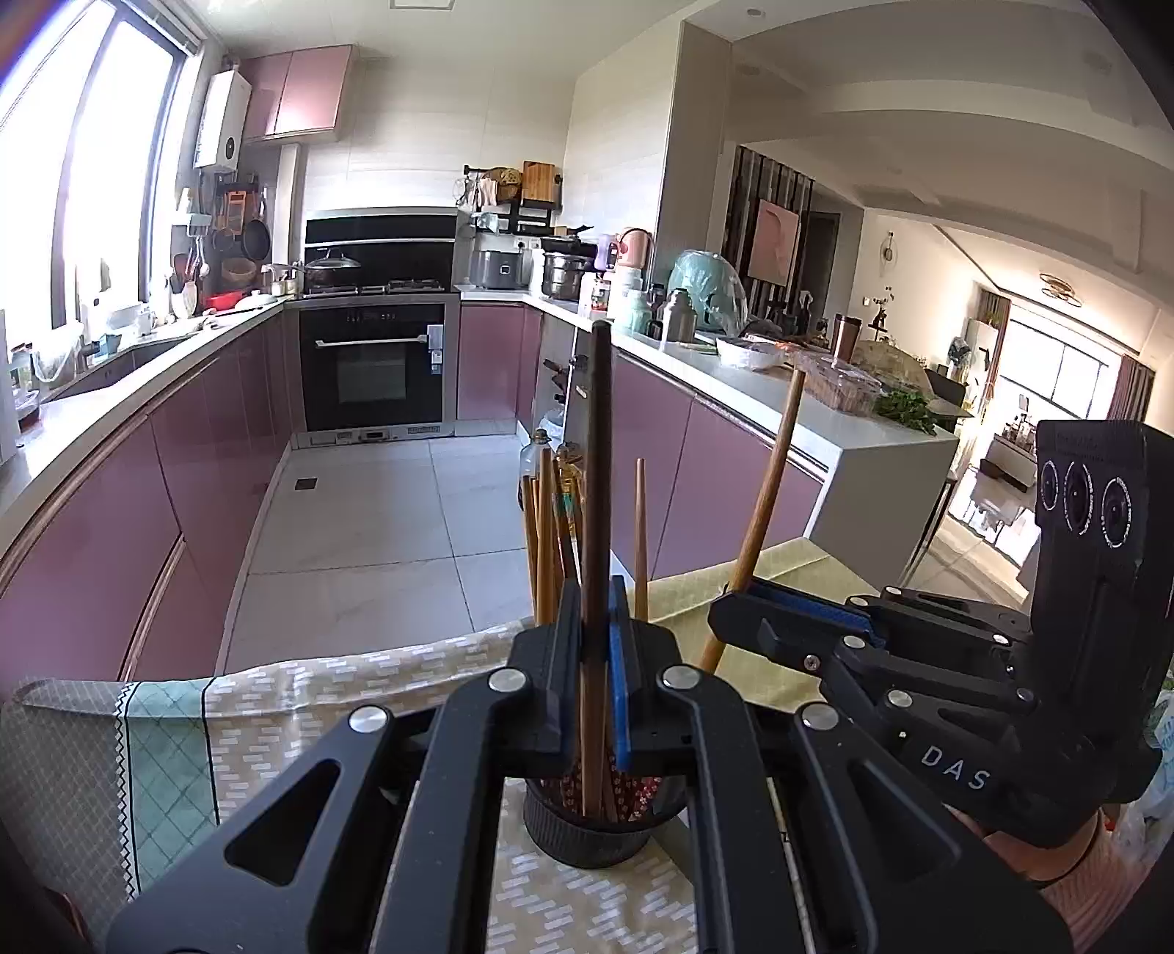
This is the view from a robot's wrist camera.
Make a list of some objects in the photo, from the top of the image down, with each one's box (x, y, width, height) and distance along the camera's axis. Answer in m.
- wooden cutting board: [522, 161, 36, 42]; 2.327 m
- silver rice cooker: [470, 250, 53, 40]; 2.185 m
- metal thermos bottle: [660, 288, 37, 58]; 1.299 m
- black built-in oven: [299, 294, 160, 151]; 2.055 m
- metal thermos bottle: [831, 314, 30, 51]; 1.084 m
- white bowl: [715, 336, 69, 35]; 1.032 m
- green leafy vegetable: [874, 389, 61, 45]; 0.881 m

